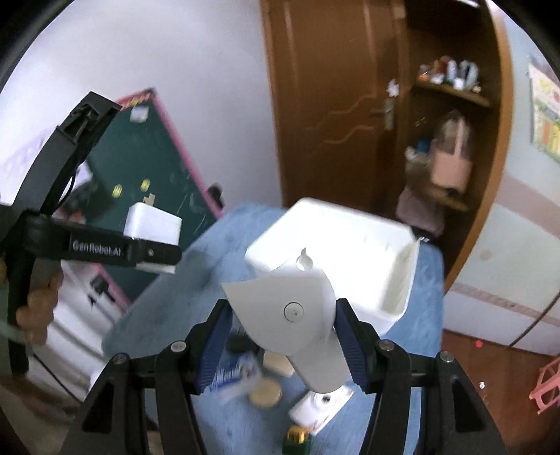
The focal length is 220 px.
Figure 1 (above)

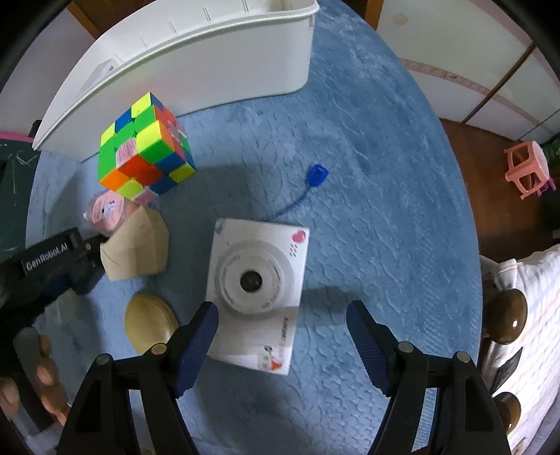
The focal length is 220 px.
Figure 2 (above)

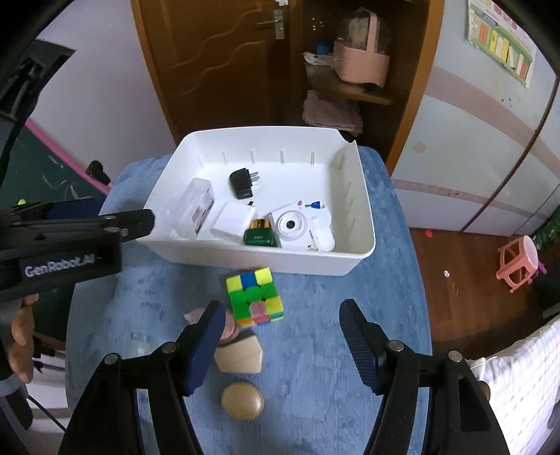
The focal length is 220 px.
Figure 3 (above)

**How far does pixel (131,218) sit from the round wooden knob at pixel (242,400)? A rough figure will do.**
~23 cm

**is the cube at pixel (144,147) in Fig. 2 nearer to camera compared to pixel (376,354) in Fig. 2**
no

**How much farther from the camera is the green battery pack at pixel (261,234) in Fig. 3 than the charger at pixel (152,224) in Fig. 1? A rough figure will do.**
13 cm

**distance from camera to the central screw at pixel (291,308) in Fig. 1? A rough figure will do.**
~10 cm

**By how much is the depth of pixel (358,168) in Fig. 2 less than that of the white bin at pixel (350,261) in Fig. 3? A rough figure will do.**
10 cm

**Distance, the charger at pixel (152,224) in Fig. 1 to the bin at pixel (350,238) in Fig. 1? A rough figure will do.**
~47 cm

